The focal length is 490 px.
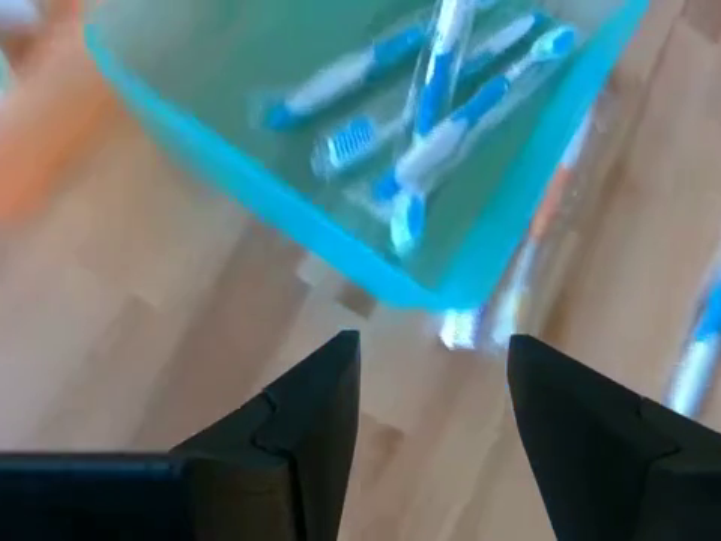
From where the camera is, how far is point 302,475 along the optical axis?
6.2cm

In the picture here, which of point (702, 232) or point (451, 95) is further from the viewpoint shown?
point (702, 232)

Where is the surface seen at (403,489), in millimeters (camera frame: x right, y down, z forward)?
(21, 107, 236)

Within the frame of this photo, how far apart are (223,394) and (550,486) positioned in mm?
178

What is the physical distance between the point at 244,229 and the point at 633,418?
21.2 cm

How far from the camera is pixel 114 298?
228 mm

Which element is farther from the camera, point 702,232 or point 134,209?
point 702,232

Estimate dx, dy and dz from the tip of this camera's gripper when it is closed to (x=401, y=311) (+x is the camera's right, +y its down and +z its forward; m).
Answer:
(0.006, 0.002, 0.148)

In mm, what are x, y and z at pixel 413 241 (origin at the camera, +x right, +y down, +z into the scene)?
(28, -15, 256)

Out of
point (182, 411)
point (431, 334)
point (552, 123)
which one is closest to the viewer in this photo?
point (182, 411)

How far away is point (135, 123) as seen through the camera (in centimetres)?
24.9

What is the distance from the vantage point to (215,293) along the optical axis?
9.38 inches

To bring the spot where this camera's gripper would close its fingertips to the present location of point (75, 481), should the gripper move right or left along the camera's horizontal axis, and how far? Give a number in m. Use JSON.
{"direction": "left", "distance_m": 0.037}

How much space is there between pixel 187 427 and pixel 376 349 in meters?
0.095

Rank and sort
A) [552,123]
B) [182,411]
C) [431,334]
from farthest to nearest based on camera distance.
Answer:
[552,123], [431,334], [182,411]

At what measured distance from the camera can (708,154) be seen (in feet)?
1.106

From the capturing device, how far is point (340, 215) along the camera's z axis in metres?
0.258

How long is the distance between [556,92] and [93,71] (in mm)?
262

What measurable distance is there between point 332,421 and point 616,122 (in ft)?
1.081

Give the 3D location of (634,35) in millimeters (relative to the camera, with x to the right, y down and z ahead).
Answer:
(203, -175, 348)

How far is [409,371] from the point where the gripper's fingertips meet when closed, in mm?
146

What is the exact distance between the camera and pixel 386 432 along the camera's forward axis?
0.241 m

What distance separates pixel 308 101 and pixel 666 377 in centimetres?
26.6

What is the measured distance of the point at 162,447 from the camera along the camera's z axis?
21.8 cm

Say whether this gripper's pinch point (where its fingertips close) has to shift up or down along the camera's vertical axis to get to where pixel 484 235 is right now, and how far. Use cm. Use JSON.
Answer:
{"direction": "up", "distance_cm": 3.9}

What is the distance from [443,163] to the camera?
0.268 meters

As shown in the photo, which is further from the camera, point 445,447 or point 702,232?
point 702,232
